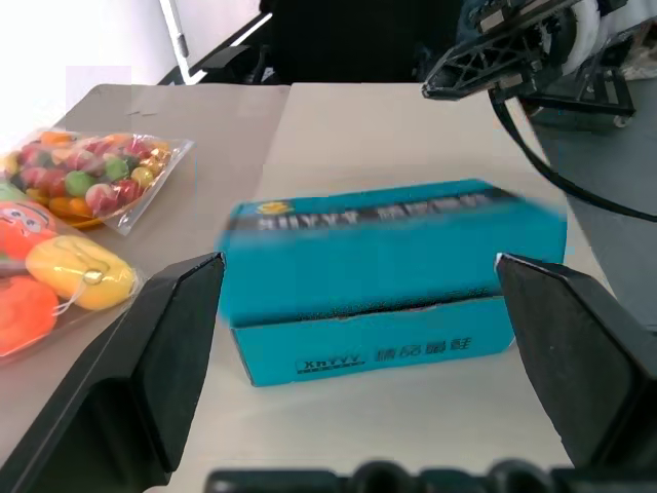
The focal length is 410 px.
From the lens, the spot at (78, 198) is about 40.8 centimeters away.
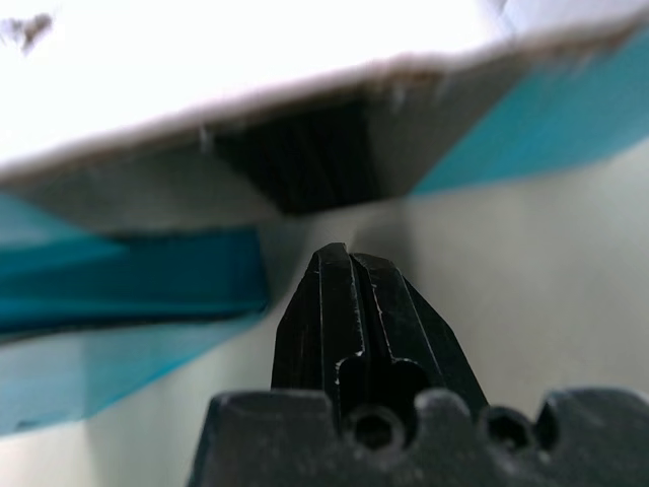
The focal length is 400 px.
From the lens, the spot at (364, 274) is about 7.7 centimeters away.
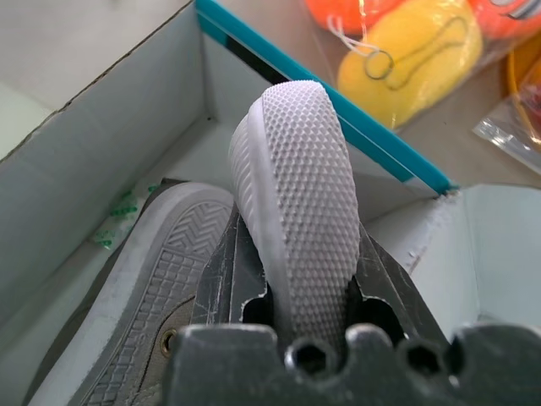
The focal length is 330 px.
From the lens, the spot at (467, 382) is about 4.5 centimeters away.
